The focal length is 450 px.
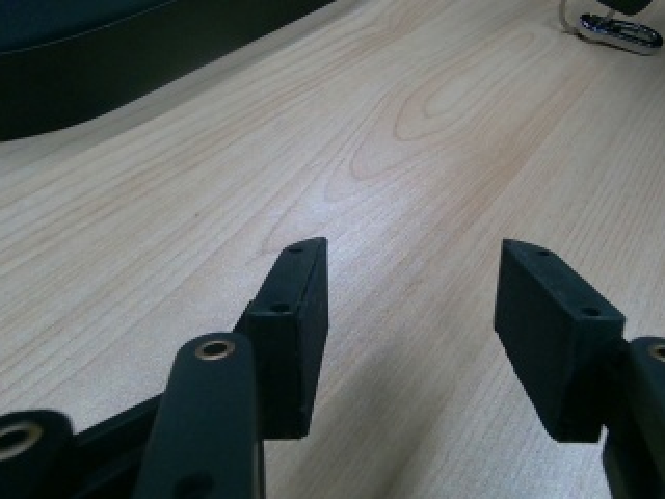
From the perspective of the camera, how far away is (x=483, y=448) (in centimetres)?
11.5

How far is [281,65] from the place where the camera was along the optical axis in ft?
0.689

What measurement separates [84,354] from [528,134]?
7.22 inches

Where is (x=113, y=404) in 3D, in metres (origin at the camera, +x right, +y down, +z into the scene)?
(-0.055, 0.039, 0.119)

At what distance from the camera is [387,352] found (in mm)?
130

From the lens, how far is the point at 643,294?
0.474 feet

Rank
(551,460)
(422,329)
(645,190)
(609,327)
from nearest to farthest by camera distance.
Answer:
(609,327)
(551,460)
(422,329)
(645,190)

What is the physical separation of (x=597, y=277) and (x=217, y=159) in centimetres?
14.3

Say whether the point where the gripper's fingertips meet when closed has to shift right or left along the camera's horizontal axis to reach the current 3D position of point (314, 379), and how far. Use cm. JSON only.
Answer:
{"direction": "left", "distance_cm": 2.2}

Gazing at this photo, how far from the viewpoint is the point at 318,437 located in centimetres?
11.5

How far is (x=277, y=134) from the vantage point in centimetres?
18.2

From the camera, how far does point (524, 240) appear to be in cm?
15.6

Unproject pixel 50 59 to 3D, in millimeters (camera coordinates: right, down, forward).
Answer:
(-95, -64, 160)

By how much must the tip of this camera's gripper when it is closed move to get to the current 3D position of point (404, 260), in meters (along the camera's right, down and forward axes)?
(0.005, -0.004, 0.036)

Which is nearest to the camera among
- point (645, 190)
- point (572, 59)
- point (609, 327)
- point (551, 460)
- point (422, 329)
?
point (609, 327)

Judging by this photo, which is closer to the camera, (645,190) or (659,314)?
(659,314)

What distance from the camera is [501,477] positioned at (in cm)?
11.1

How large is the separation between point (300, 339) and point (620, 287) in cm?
12.5

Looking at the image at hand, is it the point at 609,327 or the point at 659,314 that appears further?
the point at 659,314

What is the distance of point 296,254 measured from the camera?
0.094 m

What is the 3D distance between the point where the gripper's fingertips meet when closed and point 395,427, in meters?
0.039

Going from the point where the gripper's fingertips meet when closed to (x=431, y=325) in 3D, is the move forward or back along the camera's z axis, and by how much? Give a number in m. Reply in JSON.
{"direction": "forward", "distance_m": 0.023}

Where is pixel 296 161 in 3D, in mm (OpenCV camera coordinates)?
(-13, -34, 174)

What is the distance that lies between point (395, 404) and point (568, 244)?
0.088 metres

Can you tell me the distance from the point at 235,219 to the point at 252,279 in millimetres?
25
